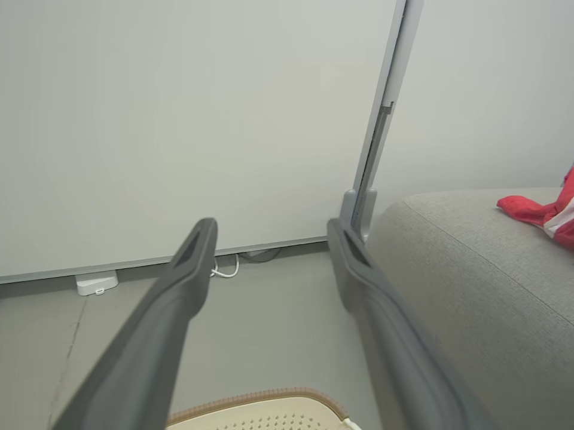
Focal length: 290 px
Operator: Tell me how far into the scene the surface at (10, 404) sits, measured from the camera.
Robot: Roughly 48.8 centimetres.
Operator: How far back from the lens is the surface at (200, 188)?
Robot: Depth: 71.9 centimetres.
Operator: What depth would a depth sensor at the camera report for the surface at (232, 142)?
Robot: It's 69.2 centimetres away.
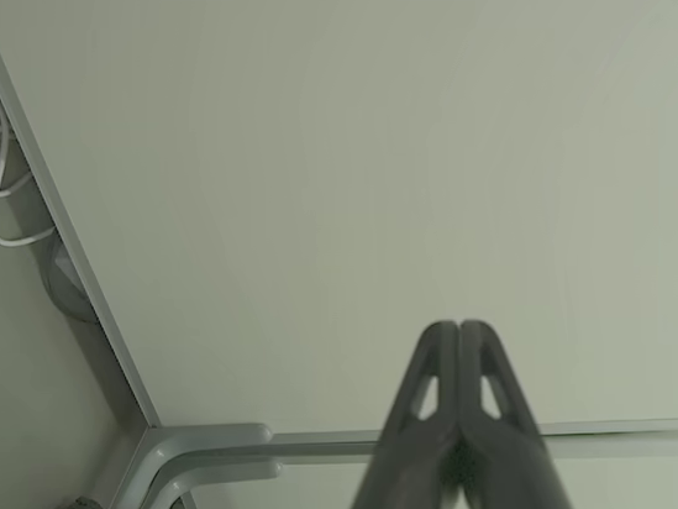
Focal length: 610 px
Operator: Tell me how far into the scene the surface at (194, 430) sits, measured from the camera.
Robot: Roughly 97.5 centimetres.
Operator: How far back from the lens is the surface at (332, 173)?
Robot: Depth: 71.5 centimetres.
Operator: What depth would a depth sensor at the camera report for the surface at (640, 12)?
Robot: It's 56.4 centimetres away.
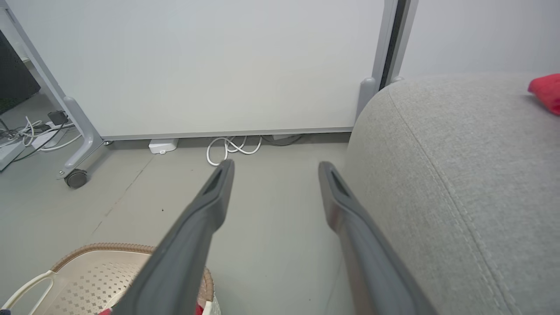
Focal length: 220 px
Operator: Tell me how far into the scene the surface at (94, 154) sits, measured from the camera.
Robot: Roughly 83.6 centimetres.
Operator: How far back from the lens is the surface at (147, 132)?
Robot: Depth: 76.2 centimetres.
Operator: What depth would a depth sensor at the camera report for the surface at (291, 34)?
Robot: It's 53.2 centimetres away.
